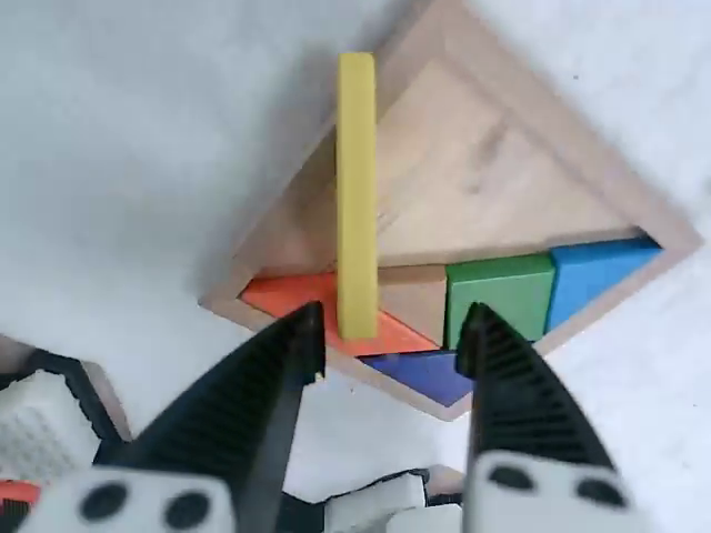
**Question:** What's the range from the camera to the green square at pixel column 500, row 291?
A) 7.7 cm
B) 16.9 cm
C) 3.5 cm
**Answer:** B

**Question:** the depth at the square wooden tray at pixel column 533, row 123?
A) 13.7 cm
B) 6.7 cm
**Answer:** A

**Question:** Next, the distance between the surface at column 131, row 500 and the orange triangle at pixel column 290, row 298.
A) 5.0 cm
B) 1.2 cm
C) 2.5 cm
D) 10.1 cm
**Answer:** D

**Question:** At what distance from the camera does the orange triangle at pixel column 290, row 298 appear?
A) 17.0 cm
B) 10.0 cm
**Answer:** A

**Question:** So which is further, the surface at column 131, row 500 or the surface at column 190, row 159?
A) the surface at column 131, row 500
B) the surface at column 190, row 159
**Answer:** B

